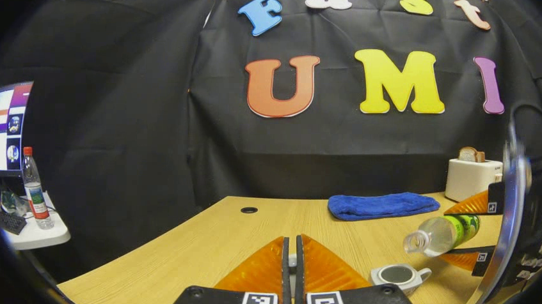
Guess how far the wooden table near (189, 251) is from the lens. Answer in inches.
12.8

Camera-wise, the teapot near (400, 276) or the blue towel near (381, 205), which is closer?
teapot

How far is the spot at (274, 92) from where the picture was taken? Answer in inches.
30.0

Could you check which is nearer to the camera, the spot at (196, 115) or the spot at (402, 102)?
spot at (402, 102)

What distance separates the spot at (140, 83) from the camera? Answer in inches.
24.3

Estimate how far from the lens the spot at (272, 151) is. Answer in inches.
29.2

Compute the norm of the vector from the blue towel near (381, 205) to the teapot near (400, 276). Answer in inches.
15.6

